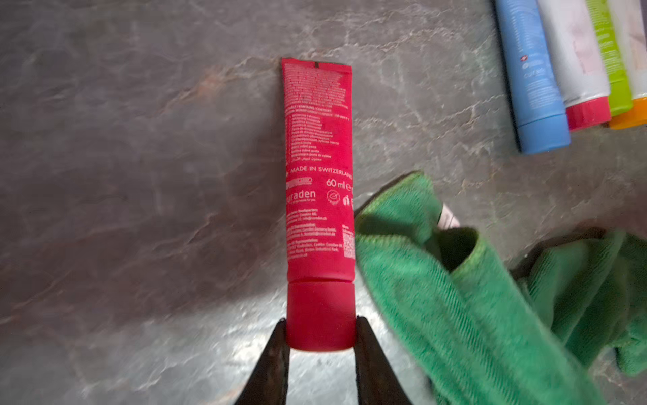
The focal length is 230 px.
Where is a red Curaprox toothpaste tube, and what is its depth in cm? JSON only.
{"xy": [317, 83], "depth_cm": 13.0}
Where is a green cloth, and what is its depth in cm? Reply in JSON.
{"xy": [472, 325], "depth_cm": 12.6}
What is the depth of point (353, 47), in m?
0.158
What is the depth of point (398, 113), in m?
0.167
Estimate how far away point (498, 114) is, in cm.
19.2
